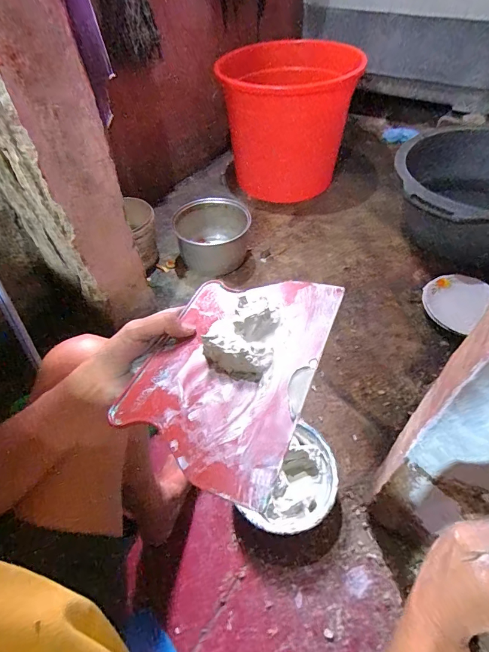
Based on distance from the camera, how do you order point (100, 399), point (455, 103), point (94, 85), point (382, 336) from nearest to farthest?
point (100, 399) → point (94, 85) → point (382, 336) → point (455, 103)

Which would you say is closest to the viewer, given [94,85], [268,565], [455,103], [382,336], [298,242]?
[268,565]

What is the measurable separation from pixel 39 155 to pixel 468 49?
167.4 cm

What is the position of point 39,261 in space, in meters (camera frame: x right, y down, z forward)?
(-0.510, -0.162, 0.890)

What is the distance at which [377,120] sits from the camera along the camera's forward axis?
1748mm

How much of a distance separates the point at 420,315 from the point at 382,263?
9.00 inches

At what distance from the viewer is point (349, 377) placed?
957mm

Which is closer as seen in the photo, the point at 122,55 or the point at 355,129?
the point at 122,55

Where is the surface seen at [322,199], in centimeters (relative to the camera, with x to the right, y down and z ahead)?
(29.9, -49.0, 142.2)

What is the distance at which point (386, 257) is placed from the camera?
1.237 metres

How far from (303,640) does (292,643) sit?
1.8 cm

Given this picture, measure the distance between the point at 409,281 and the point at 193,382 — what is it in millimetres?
1033

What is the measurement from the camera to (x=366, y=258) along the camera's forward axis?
4.017 feet

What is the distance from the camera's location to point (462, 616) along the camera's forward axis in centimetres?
28.1

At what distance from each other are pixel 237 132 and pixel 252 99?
0.635 ft

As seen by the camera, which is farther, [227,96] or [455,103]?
[455,103]

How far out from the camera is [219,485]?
24.1 centimetres

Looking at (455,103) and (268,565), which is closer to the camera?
(268,565)

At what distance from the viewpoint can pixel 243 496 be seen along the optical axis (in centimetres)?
23.4

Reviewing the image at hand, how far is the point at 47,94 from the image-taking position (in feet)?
1.693

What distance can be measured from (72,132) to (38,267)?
0.425m

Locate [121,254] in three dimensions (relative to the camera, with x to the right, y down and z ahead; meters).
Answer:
(-0.286, -0.168, 0.839)

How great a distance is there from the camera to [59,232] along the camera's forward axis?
68.6 centimetres
